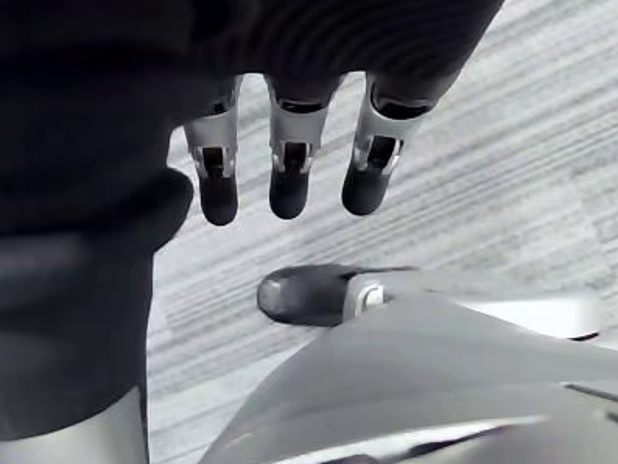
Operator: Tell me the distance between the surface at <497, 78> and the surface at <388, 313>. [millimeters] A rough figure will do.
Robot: About 373 millimetres
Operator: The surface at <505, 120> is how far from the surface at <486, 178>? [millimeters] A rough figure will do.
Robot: About 61 millimetres
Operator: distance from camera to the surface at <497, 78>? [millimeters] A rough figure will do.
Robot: About 515 millimetres
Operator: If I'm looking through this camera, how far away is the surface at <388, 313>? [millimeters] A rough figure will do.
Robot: About 236 millimetres
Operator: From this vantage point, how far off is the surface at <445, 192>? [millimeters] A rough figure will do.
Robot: About 510 millimetres
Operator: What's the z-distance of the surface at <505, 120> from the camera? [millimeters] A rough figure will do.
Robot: About 510 millimetres
